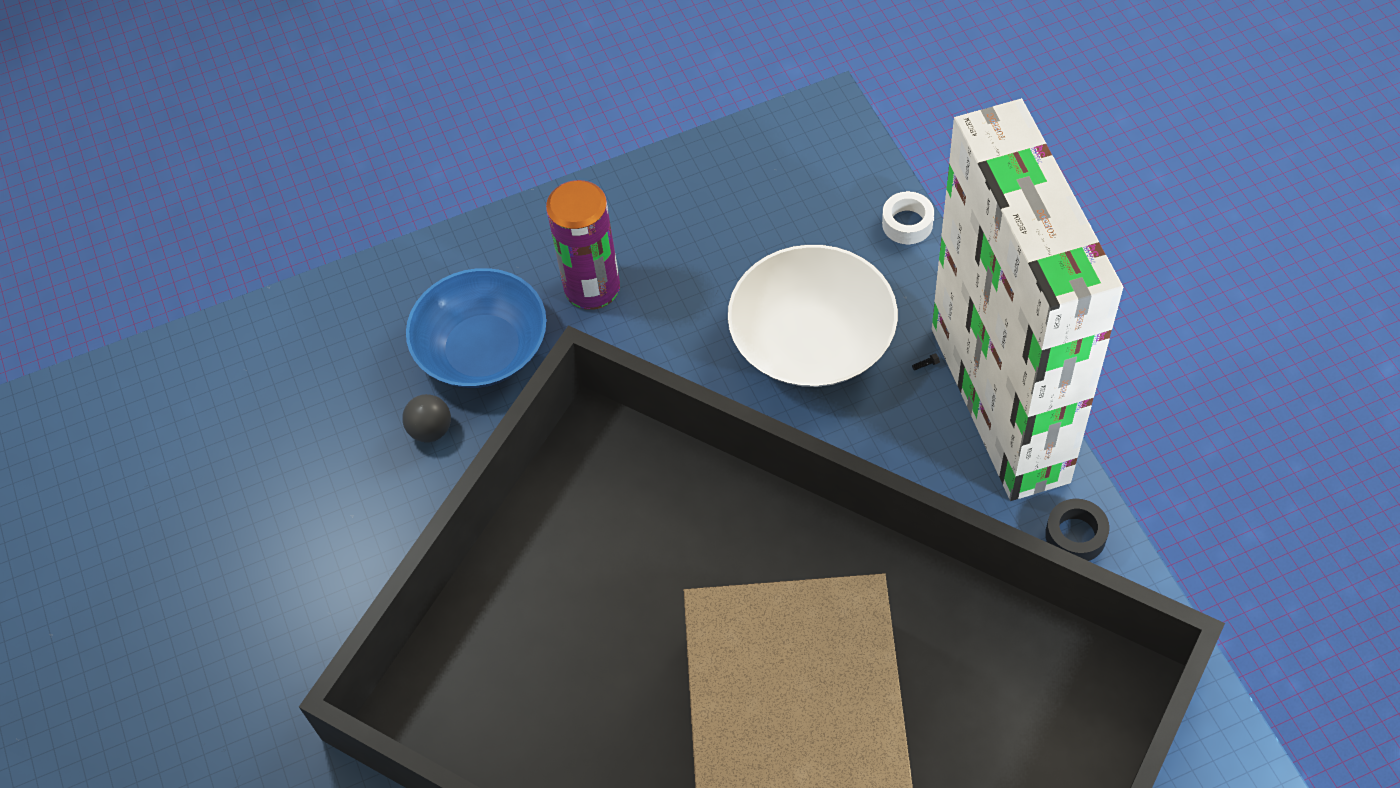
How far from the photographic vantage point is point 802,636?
1.333 m

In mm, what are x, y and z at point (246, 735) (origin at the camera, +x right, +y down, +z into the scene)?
(-371, 279, 1414)

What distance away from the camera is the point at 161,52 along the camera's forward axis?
118.11 inches

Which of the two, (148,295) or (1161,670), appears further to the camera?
(148,295)

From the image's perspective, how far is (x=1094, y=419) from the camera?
2.519 metres

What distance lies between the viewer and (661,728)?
1394 mm

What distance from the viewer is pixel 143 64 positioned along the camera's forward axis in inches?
117.63

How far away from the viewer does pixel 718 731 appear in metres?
1.297

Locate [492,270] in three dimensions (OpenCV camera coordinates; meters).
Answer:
(-0.192, -0.114, 1.598)

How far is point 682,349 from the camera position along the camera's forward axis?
5.201 feet

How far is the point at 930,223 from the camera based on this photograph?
162.2cm

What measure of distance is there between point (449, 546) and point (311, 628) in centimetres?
13.9

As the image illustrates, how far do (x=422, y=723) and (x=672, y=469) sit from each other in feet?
1.003

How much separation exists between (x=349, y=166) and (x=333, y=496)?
55.92 inches

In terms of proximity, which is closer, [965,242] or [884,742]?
[884,742]

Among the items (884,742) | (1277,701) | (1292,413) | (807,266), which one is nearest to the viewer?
(884,742)

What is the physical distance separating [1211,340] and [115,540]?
1.672 m

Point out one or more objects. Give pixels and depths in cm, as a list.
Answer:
- ball [426, 418]: 151.6 cm
- bowl [812, 315]: 159.2 cm
